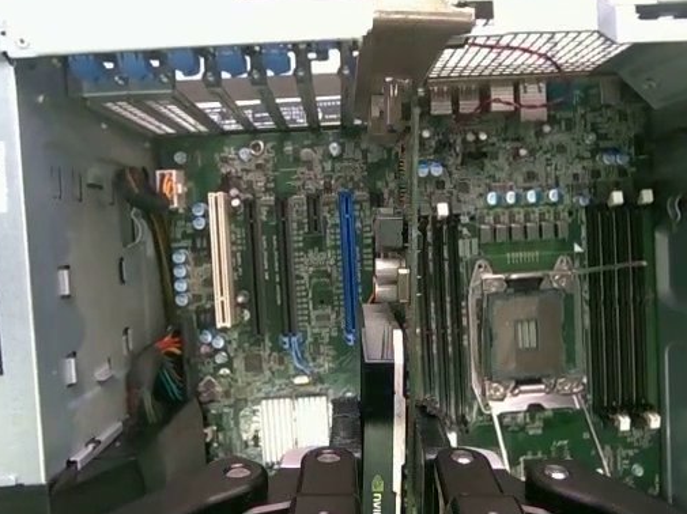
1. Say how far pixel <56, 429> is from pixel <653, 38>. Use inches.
The 3D distance between pixel <56, 429> and pixel <653, 38> comes to 11.5 inches.
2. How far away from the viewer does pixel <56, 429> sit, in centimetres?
From the viewpoint of this photo, pixel <56, 429> is 22.0 centimetres away.
